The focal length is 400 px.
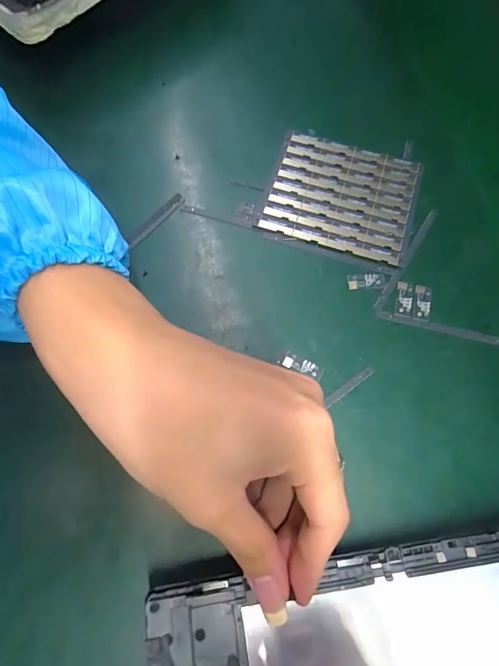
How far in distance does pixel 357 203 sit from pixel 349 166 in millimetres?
35

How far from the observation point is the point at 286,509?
204 millimetres

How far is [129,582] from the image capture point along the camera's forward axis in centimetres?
21.6

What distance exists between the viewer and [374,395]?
25.2 centimetres

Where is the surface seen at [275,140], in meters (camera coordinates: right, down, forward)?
(0.021, -0.153, 0.318)

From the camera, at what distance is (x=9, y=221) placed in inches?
6.57

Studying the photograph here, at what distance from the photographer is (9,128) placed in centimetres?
21.6

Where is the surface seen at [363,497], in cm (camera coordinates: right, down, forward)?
(6.6, 9.6, 23.2)

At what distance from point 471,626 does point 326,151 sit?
0.333 metres

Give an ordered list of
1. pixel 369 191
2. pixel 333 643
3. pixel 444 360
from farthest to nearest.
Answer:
pixel 369 191 > pixel 444 360 > pixel 333 643

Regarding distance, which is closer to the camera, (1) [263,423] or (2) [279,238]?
(1) [263,423]

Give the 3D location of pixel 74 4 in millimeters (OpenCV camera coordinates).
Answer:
(-127, -240, 291)

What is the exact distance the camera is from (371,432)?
24.5 cm

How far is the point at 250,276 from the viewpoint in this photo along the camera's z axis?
277 mm

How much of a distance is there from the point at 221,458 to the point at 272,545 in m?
0.057

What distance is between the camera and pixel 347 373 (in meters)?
0.256

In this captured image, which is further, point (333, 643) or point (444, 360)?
point (444, 360)

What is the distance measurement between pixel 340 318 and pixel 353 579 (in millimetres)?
150

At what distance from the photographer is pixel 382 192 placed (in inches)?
11.82

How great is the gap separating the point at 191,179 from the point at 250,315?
0.119 metres

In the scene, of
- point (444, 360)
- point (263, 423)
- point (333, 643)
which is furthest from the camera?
point (444, 360)

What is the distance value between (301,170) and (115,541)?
281 millimetres

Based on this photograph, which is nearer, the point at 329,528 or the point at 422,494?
the point at 329,528
